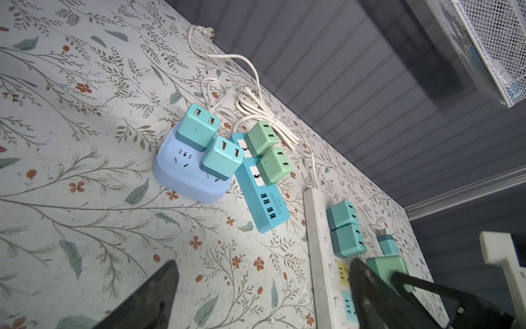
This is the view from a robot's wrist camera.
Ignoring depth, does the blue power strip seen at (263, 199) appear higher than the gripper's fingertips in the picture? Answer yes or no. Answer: Yes.
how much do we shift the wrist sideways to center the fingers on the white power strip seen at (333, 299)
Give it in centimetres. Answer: 10.3 centimetres to the right.
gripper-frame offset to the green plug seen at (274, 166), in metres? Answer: 0.021 metres to the right, then 0.039 metres down, then 0.187 metres forward.
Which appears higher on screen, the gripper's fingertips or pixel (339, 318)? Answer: The gripper's fingertips.
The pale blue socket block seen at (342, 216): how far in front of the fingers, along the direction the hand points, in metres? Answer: Roughly 0.193 metres.
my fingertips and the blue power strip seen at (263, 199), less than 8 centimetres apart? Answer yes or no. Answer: No.
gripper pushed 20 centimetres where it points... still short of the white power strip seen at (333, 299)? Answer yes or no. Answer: No.
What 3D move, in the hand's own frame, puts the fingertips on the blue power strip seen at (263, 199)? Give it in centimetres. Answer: 0.4 centimetres to the right, then 8.3 centimetres down, then 16.8 centimetres forward.
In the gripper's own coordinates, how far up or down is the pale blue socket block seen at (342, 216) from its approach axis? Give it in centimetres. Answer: 13.8 centimetres down.
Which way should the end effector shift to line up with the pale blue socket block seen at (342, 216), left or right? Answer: Right.
